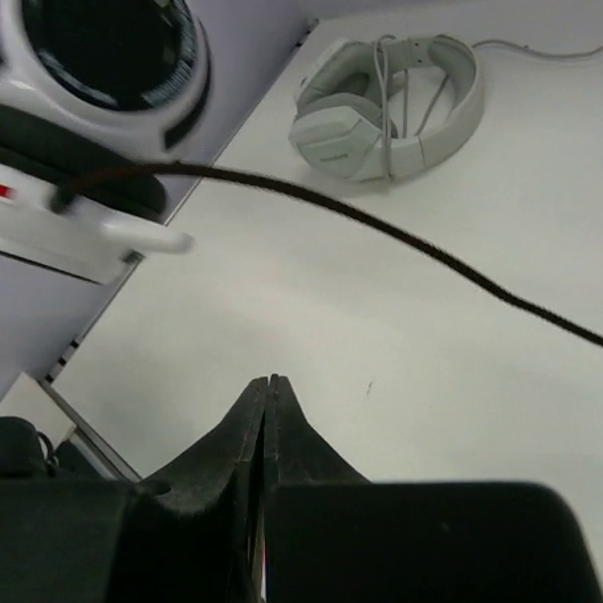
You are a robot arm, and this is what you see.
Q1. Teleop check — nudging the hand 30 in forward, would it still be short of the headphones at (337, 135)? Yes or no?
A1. No

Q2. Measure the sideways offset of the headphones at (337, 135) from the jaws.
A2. Right 2.2 in

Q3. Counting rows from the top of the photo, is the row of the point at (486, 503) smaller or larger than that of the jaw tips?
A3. Larger

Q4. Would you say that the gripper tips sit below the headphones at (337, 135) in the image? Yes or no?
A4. Yes

